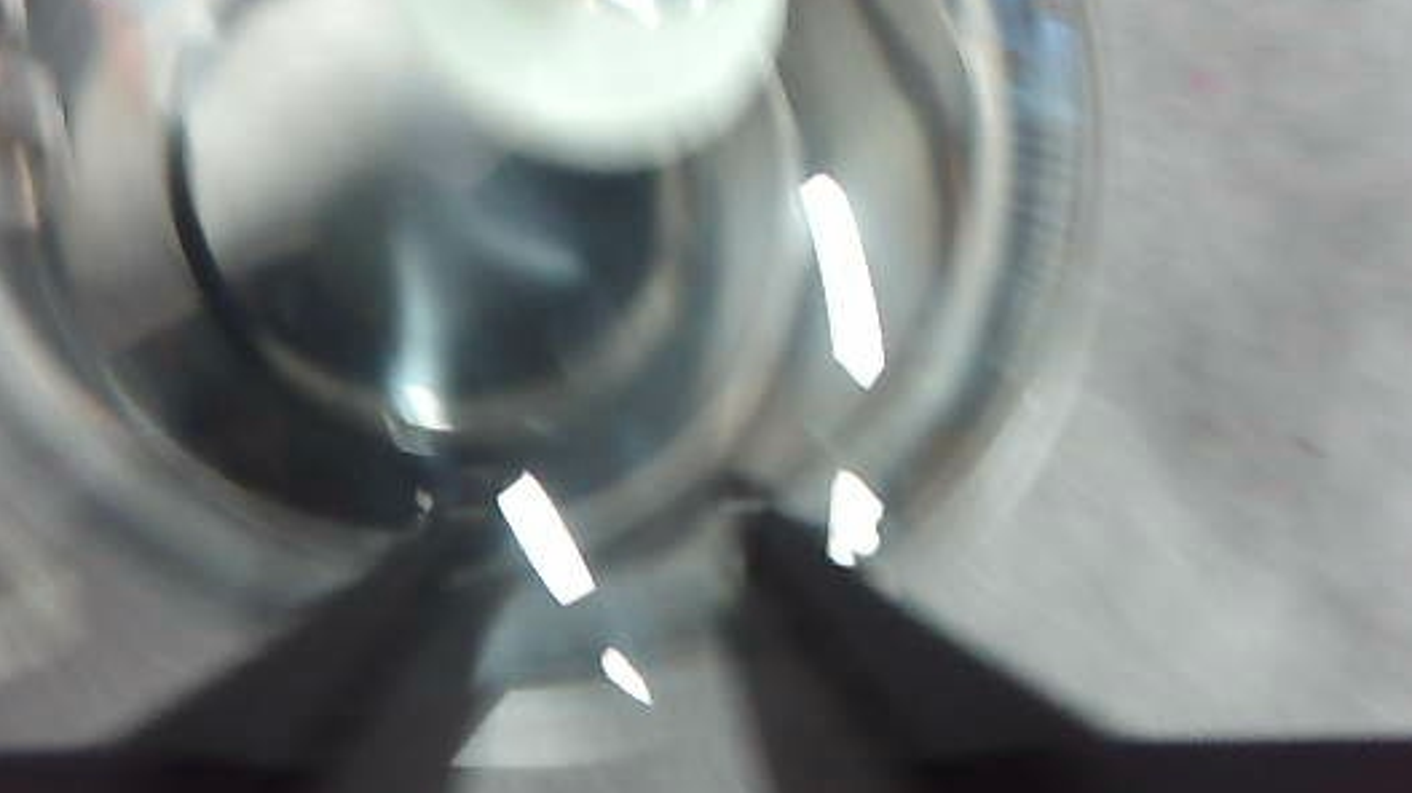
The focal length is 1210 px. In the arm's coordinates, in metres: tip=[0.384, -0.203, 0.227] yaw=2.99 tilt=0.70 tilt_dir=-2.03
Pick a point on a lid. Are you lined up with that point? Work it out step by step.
Lid: at (242, 156)
Going straight down, the gripper lands at: (420, 592)
Error right in the image ≈ -0.050 m
Error up in the image ≈ 0.089 m
Image right, in the arm's axes = (cos(yaw), sin(yaw)) = (cos(2.99), sin(2.99)) = (-0.989, 0.151)
Image up, in the arm's axes = (-sin(yaw), cos(yaw)) = (-0.151, -0.989)
Move = error right × image right + error up × image up = -0.050 × (-0.989, 0.151) + 0.089 × (-0.151, -0.989) = (0.036, -0.096) m
New position = tip + move = (0.384, -0.203) + (0.036, -0.096) = (0.420, -0.299) m
Distance to move = √(0.036² + (-0.096)²) = 0.103 m
Lined up (within 0.02 m)? 0.103 ≥ 0.02, so no
